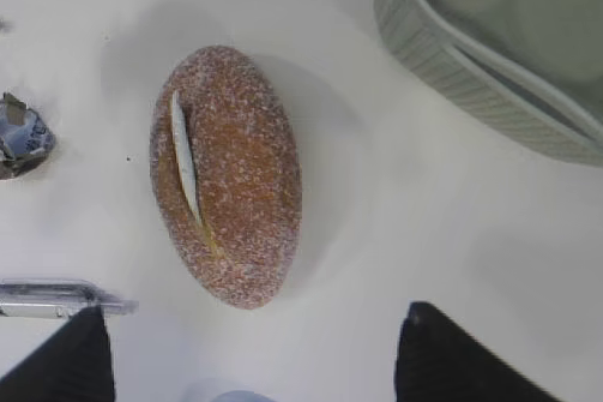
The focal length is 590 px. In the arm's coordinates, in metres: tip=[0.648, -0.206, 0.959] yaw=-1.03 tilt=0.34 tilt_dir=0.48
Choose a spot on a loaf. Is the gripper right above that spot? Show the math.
Loaf: pixel (239, 251)
Going straight down, the gripper lands at: (239, 234)
Error right in the picture ≈ 0.000 m
Error up in the picture ≈ -0.008 m
Picture right, in the arm's axes = (cos(yaw), sin(yaw)) = (cos(-1.03), sin(-1.03)) = (0.515, -0.857)
Picture up, in the arm's axes = (-sin(yaw), cos(yaw)) = (0.857, 0.515)
Move = error right × picture right + error up × picture up = 0.000 × (0.515, -0.857) + (-0.008) × (0.857, 0.515) = (-0.007, -0.004) m
New position = tip + move = (0.648, -0.206) + (-0.007, -0.004) = (0.641, -0.210) m
Length of the move = √((-0.007)² + (-0.004)²) = 0.008 m
Lined up (within 0.02 m)? 0.008 < 0.02, so yes
